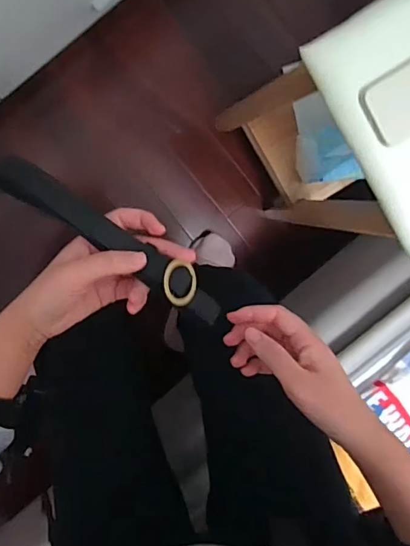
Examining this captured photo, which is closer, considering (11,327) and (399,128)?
(11,327)

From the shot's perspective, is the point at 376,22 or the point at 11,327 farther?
the point at 376,22

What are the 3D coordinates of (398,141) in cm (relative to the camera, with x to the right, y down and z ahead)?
(21.5, -15.7, 58.2)

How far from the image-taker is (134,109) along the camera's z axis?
1.023 meters

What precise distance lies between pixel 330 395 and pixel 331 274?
56.3 centimetres

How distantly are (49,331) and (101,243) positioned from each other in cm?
9.2

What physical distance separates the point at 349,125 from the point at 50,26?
580mm

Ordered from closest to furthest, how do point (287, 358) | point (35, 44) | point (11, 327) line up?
point (11, 327)
point (287, 358)
point (35, 44)

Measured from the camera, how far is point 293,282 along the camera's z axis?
112.8 centimetres

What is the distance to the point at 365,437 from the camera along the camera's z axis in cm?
42.8

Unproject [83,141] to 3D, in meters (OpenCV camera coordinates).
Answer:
(-0.288, -0.314, 1.037)

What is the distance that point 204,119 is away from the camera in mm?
1034

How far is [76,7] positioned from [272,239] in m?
0.653

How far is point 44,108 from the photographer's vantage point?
0.996m

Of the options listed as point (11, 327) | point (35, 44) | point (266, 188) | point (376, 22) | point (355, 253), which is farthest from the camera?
point (266, 188)

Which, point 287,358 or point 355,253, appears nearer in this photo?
point 287,358

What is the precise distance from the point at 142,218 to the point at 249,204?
736mm

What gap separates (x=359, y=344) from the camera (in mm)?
822

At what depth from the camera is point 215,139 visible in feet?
3.454

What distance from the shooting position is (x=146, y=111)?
102.7 cm

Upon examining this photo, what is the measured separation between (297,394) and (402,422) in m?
0.396

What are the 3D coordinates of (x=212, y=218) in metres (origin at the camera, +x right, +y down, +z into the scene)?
(0.007, -0.137, 1.119)

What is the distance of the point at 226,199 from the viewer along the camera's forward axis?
3.637 ft
